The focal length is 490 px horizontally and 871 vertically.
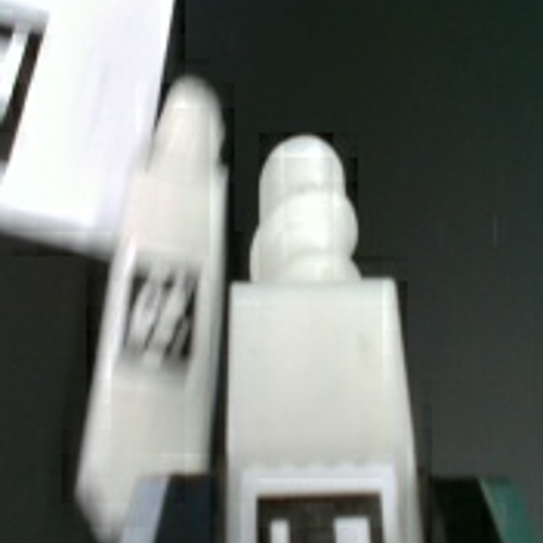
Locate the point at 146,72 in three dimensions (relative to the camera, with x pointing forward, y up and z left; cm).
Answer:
(20.5, 4.7, 5.2)

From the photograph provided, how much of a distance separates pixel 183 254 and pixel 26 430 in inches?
2.40

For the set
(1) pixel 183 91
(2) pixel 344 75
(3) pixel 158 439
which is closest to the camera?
(3) pixel 158 439

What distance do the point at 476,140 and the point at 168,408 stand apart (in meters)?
0.153

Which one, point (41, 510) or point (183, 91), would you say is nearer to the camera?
point (41, 510)

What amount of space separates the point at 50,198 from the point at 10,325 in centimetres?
3.0

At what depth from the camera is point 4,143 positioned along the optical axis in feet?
0.616

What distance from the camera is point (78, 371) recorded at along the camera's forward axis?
0.166m

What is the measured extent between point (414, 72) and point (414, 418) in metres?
0.096

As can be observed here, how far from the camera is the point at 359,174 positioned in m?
0.201

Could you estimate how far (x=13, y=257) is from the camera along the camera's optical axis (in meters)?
0.175

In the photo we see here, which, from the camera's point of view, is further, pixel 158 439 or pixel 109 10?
pixel 109 10

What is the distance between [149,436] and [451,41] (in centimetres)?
17.7

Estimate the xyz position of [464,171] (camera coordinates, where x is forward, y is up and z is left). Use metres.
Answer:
(0.207, 0.024, -0.083)

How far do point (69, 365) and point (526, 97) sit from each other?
20.6cm

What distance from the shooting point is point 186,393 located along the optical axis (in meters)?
0.136

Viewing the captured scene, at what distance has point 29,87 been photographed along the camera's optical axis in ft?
0.644

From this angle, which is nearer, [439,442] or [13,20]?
[439,442]

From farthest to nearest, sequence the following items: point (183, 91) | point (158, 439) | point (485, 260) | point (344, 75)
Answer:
1. point (344, 75)
2. point (485, 260)
3. point (183, 91)
4. point (158, 439)

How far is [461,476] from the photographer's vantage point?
169 millimetres

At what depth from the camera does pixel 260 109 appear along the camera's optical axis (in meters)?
0.205

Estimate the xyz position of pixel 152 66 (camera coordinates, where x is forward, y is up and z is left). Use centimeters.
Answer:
(20.6, 4.9, 5.0)

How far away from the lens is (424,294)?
0.617ft
